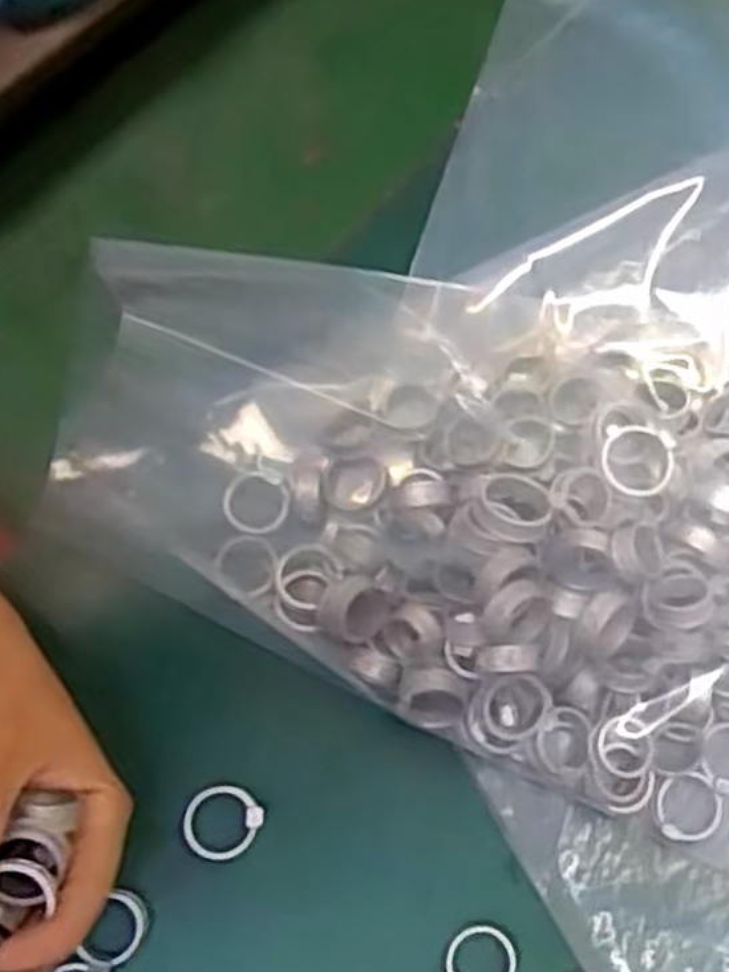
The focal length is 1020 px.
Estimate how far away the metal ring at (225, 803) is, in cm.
37.4
